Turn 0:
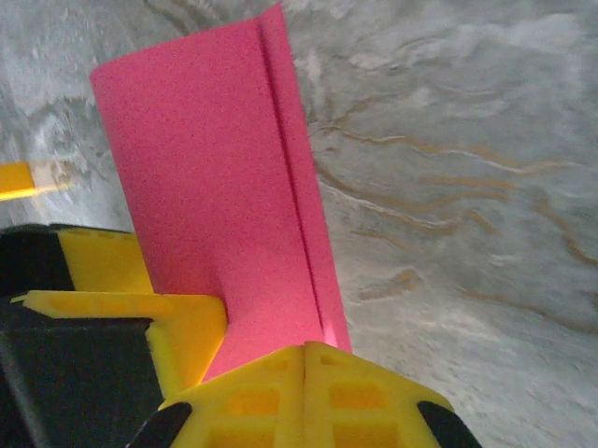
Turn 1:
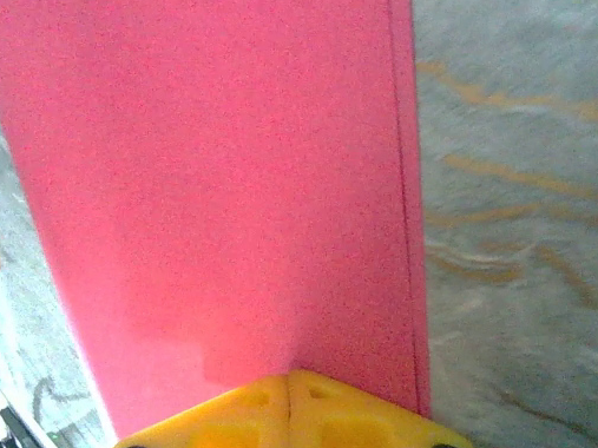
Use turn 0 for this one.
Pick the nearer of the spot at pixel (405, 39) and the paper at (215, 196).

spot at pixel (405, 39)

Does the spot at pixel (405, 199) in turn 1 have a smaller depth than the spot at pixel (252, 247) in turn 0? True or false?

True

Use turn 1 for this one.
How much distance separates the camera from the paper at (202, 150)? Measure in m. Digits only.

0.091

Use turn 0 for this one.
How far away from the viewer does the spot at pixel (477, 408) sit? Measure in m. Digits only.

0.104

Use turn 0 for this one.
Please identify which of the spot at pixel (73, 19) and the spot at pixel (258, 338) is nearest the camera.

spot at pixel (258, 338)

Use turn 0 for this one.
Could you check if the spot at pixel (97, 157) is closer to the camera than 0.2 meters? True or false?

False

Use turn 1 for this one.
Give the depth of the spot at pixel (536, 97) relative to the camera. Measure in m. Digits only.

0.048

